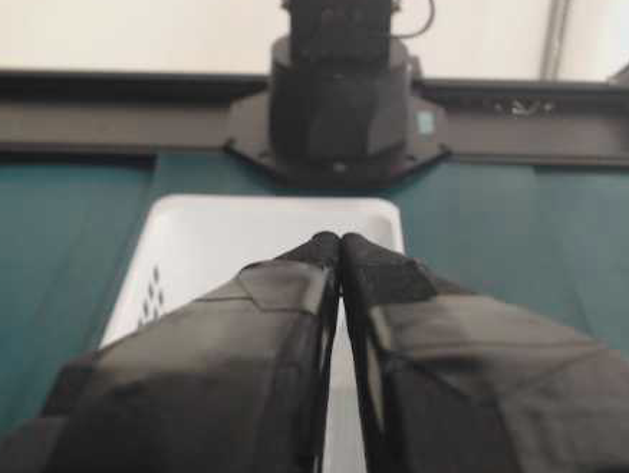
Q1. how far away is the point at 88,158 from the camera in this shot
A rough figure will do.
A1. Around 77 centimetres.

Q2. Which of the point at 313,66 and the point at 125,0 is the camera farther from?
A2. Farther: the point at 125,0

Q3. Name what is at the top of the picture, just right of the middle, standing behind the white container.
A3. The black base of a robot arm or similar machine

Q4. Compare the point at 466,272 with the basket at 231,233: which one is closer to the camera?
A4. It looks like the basket at 231,233 is nearer.

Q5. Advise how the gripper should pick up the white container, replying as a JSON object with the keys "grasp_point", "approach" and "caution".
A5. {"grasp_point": "a section of the rim, away from the black machine base", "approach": "open the fingers, come down with one on each side of the wall, then close gently", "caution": "lift slowly and keep it level, since holding one side may make it tilt"}

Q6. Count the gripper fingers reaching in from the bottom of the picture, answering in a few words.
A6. Two fingers

